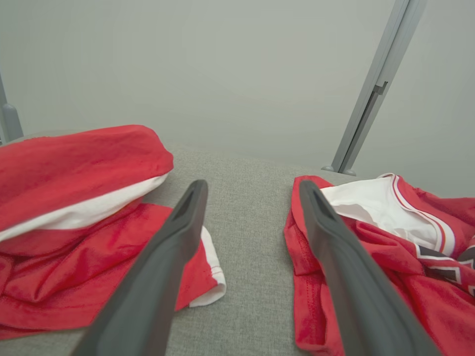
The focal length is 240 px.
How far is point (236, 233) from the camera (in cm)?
23.8
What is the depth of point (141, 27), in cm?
56.7
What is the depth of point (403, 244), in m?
0.205
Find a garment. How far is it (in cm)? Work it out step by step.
Position in the image: (51, 226)
Endpoints: (42, 137), (68, 328)
Size in pixels = √((68 − 42)² + (328 − 137)²) = 193 px
Real size ≈ 13.2 cm
Depth = focal length × real size ÷ size in pixels = 240 × 13.2 ÷ 193 = 16.4 cm
